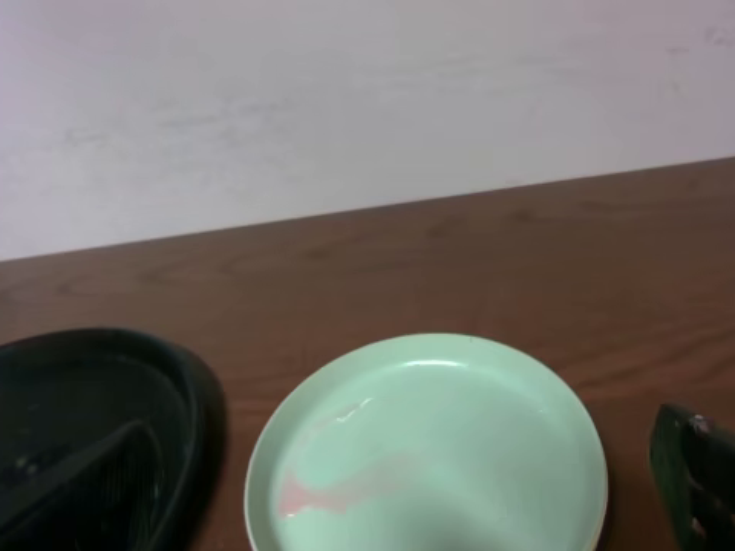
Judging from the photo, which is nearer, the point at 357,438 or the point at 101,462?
the point at 101,462

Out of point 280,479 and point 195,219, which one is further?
point 195,219

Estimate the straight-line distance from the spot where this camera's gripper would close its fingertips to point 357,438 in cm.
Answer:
22.0

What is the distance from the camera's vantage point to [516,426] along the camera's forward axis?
0.944 ft

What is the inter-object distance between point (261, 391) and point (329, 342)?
6.8cm

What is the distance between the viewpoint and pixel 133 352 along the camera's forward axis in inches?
16.72

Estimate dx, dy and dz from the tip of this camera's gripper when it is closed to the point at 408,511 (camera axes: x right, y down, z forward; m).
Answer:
(0.017, 0.090, 0.165)

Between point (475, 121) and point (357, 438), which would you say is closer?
point (357, 438)

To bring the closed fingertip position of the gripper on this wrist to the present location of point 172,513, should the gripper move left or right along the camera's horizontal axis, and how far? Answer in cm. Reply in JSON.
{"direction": "left", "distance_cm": 11.3}

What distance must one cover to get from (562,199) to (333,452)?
1.306ft

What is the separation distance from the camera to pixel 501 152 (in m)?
0.578

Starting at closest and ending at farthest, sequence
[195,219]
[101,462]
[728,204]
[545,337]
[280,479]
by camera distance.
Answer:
[101,462]
[280,479]
[545,337]
[728,204]
[195,219]

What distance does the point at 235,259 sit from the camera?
572 mm

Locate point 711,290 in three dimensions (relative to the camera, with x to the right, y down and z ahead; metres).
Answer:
(0.268, 0.011, 0.372)

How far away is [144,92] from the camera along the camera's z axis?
571mm

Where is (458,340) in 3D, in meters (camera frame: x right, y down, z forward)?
(0.061, 0.043, 0.328)

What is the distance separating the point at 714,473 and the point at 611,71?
1.832 feet

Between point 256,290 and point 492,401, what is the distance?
11.06 inches

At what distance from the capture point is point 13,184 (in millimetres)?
642

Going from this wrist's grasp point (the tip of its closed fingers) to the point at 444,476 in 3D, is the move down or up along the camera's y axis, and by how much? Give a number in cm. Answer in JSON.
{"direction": "down", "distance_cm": 7.7}

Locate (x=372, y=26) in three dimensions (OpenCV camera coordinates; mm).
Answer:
(6, -262, 520)

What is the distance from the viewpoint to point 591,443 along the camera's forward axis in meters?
0.255

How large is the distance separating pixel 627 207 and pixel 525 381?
1.002 feet

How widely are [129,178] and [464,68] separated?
425 mm

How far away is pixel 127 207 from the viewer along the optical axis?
648 millimetres

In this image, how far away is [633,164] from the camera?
1.886ft

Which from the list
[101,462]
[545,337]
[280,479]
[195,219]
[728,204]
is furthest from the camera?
[195,219]
